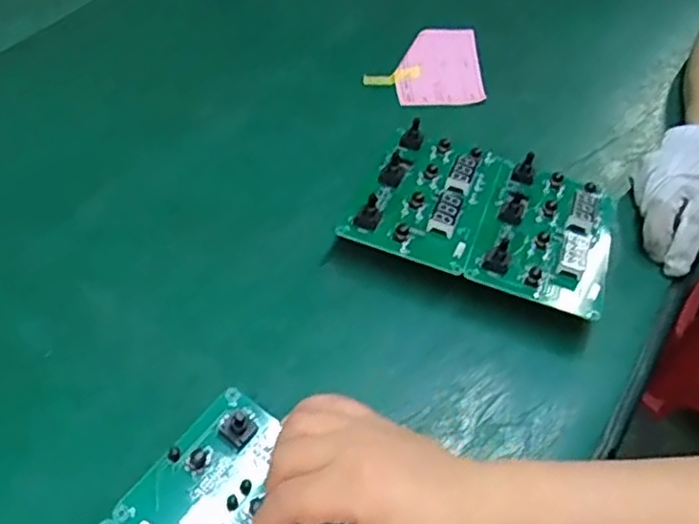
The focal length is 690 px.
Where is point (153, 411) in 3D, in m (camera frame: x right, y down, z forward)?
(-0.129, 0.099, 0.456)

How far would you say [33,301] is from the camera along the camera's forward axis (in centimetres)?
50.1

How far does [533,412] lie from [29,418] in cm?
33.7

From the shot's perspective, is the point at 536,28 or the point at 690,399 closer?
the point at 536,28

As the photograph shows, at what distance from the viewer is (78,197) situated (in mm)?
565

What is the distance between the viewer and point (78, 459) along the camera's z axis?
0.440 metres

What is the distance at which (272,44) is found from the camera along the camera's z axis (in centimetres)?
79.7

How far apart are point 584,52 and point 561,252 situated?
0.300 m

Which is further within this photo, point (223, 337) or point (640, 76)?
point (640, 76)

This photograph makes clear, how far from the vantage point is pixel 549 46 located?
730mm

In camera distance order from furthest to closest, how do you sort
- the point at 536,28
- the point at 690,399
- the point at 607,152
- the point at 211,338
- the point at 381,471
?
the point at 690,399 > the point at 536,28 > the point at 607,152 > the point at 211,338 > the point at 381,471

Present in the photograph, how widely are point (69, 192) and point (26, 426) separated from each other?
20.1 centimetres

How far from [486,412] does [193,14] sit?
0.670 meters

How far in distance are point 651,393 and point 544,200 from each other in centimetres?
84.0

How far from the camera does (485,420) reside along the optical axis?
46.7 cm

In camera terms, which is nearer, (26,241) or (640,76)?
(26,241)

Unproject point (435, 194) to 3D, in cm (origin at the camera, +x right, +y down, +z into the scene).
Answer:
(7.1, -5.6, 56.8)

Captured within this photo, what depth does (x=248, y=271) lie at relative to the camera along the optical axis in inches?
21.12

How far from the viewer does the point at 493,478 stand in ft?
1.062

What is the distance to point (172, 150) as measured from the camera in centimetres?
61.6

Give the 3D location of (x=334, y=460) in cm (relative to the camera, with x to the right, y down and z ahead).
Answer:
(-0.7, 9.0, 31.2)

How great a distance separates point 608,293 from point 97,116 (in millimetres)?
472

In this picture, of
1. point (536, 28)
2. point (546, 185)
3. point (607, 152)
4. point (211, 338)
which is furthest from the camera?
point (536, 28)
